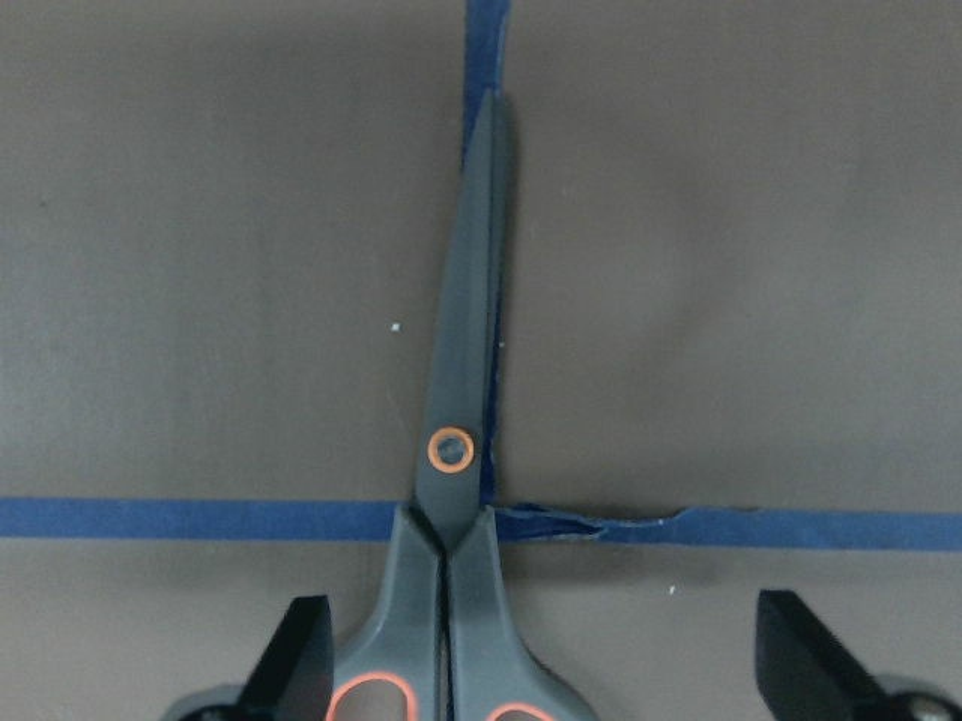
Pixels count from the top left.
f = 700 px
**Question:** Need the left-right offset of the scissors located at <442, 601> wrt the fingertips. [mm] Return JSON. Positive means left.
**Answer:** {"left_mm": 23}

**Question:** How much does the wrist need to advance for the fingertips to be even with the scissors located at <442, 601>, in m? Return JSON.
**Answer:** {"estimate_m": 0.015}

